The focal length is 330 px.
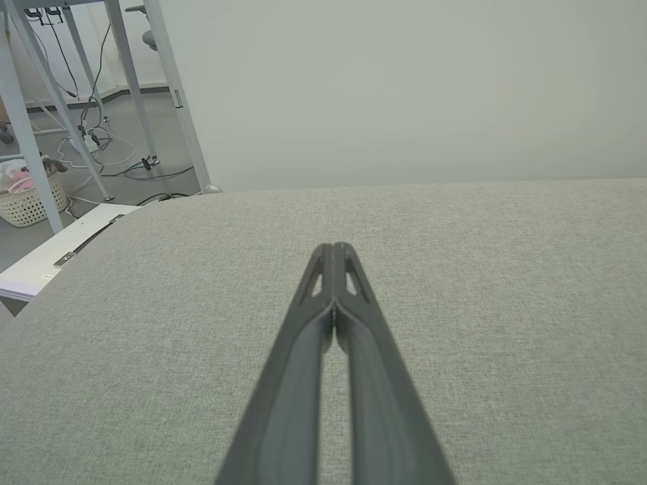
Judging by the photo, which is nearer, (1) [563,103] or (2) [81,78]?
(1) [563,103]

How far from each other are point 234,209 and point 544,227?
1.203ft

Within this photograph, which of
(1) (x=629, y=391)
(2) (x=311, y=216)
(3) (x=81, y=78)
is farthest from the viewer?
(3) (x=81, y=78)

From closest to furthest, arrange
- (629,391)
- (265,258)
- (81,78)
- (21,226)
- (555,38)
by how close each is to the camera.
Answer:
(629,391)
(265,258)
(555,38)
(21,226)
(81,78)

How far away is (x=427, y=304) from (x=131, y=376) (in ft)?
0.790

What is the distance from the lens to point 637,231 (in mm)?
331

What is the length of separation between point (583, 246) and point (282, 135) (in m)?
0.539

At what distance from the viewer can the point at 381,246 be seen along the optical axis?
338mm

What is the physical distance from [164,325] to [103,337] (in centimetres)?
5.4

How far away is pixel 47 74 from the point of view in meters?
1.050

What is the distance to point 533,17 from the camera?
1.639ft

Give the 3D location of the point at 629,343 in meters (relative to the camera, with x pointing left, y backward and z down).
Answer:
(-0.223, -0.233, 0.074)

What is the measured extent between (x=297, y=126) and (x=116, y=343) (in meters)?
0.510

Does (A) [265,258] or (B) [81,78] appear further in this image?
(B) [81,78]

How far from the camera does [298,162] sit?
2.307 feet

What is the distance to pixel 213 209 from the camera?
0.446 meters

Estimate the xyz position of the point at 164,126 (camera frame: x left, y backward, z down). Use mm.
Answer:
(1018, -2052, -742)

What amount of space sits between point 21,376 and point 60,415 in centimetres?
6.8

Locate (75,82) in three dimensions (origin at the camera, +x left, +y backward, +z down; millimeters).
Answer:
(1769, -2230, -1144)

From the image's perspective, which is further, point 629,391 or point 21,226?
point 21,226

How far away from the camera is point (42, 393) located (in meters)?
0.245

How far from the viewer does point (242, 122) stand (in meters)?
0.660

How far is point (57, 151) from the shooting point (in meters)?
1.830
